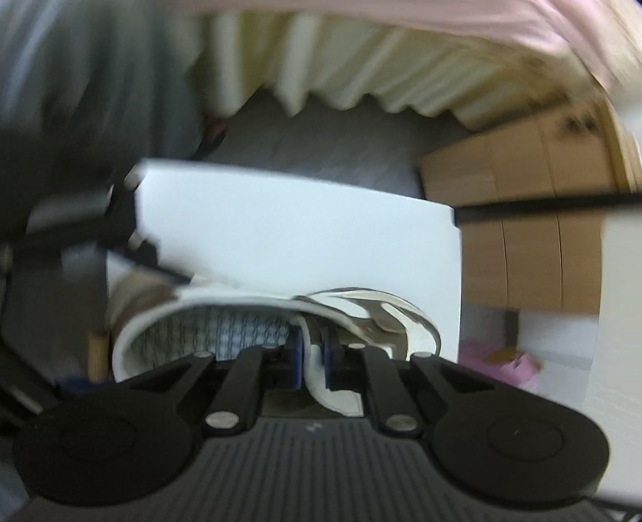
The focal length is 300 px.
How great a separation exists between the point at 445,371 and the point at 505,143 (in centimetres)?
63.3

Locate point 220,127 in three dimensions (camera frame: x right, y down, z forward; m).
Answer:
(-0.211, -0.281, 0.575)

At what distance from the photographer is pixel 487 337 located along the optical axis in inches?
39.17

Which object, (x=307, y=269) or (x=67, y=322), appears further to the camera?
(x=67, y=322)

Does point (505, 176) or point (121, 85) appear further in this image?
point (505, 176)

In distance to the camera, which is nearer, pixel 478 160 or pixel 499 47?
pixel 499 47

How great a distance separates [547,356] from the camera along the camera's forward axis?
857 millimetres

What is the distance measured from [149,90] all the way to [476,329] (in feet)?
3.692

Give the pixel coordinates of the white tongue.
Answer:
(315,364)

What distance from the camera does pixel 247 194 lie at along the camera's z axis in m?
0.237

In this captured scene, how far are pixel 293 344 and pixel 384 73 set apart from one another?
0.543 meters

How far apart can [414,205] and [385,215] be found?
0.042 m

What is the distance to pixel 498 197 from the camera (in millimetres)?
573

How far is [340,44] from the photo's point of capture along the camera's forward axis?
37.4 centimetres

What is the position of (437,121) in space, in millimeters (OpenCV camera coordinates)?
(383, -452, 868)

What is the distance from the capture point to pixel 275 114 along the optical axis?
0.662 meters

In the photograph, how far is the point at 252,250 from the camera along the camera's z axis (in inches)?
9.43

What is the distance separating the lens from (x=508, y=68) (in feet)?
1.427
